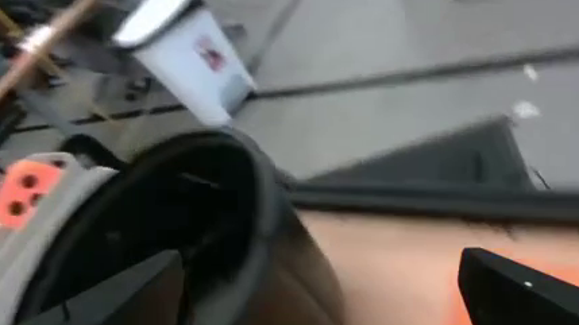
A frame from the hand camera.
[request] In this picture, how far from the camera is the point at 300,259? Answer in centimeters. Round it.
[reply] Depth: 21 centimeters.
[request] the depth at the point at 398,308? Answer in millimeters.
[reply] Roughly 274 millimeters from the viewpoint.
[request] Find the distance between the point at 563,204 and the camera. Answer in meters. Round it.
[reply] The camera is 0.25 meters from the point at 563,204.
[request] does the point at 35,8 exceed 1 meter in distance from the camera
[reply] Yes.
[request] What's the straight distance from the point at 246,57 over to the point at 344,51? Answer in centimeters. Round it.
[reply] Looks like 80 centimeters.
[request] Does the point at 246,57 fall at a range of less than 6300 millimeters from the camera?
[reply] Yes.
